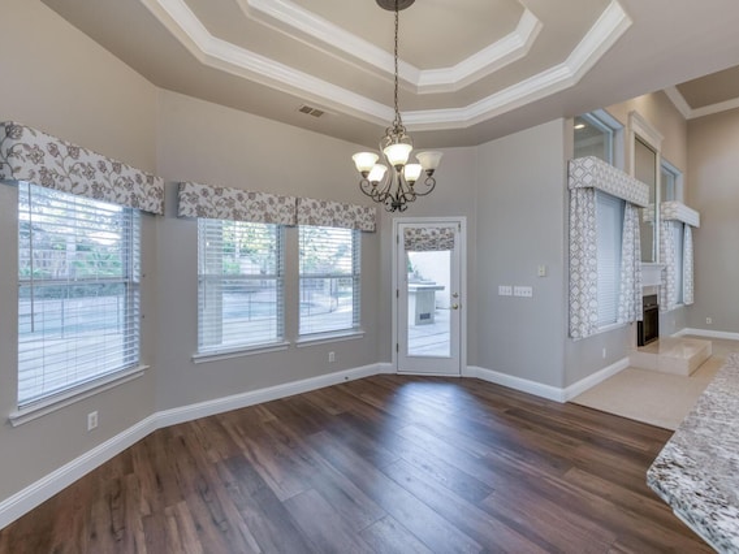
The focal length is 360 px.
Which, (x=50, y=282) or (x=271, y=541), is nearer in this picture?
(x=271, y=541)

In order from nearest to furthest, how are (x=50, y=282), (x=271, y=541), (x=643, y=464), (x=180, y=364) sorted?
(x=271, y=541)
(x=50, y=282)
(x=643, y=464)
(x=180, y=364)

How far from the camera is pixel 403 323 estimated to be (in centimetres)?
484

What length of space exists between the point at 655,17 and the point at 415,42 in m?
1.65

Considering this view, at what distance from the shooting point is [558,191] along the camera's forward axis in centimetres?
398

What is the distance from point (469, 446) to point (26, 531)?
292 centimetres

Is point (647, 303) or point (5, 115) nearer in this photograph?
point (5, 115)

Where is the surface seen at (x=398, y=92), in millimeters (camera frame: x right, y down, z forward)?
(283, -1845, 3606)

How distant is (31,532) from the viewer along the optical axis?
6.26 feet

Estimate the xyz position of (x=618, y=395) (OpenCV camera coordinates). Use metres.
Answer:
(2.75, 1.32, 4.12)

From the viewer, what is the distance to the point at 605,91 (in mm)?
3362

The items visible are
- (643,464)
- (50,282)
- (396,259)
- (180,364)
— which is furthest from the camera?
(396,259)

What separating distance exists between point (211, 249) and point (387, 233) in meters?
2.26

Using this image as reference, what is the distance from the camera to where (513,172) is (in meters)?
4.36

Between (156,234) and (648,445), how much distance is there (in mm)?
4510

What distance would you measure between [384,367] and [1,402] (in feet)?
12.2

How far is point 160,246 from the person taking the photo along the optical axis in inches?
123

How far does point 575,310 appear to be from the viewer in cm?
403

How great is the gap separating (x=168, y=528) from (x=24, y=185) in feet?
7.33

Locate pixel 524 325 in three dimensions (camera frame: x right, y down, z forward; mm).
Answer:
(1808, 571, 4295)

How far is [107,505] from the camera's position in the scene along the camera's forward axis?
213 cm

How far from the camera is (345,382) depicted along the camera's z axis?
4.40 m
